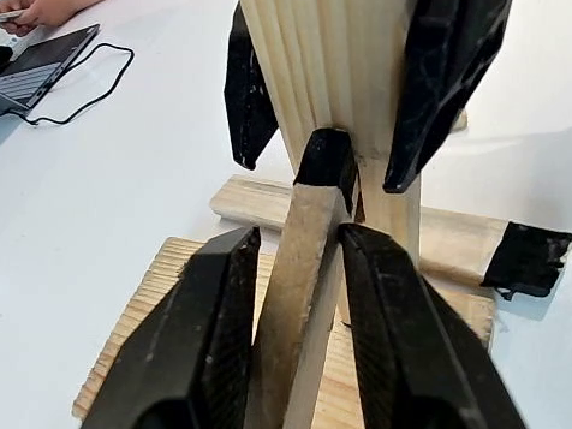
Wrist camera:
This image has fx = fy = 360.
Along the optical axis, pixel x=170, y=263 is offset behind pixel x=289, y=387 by 7.7 inches.
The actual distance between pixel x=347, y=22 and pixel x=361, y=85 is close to 0.7 inches.
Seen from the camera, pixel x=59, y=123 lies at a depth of 22.0 inches.
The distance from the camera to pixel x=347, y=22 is 3.5 inches.
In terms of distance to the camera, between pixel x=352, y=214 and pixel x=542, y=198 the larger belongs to pixel x=542, y=198.
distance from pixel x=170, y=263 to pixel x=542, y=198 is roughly 9.8 inches
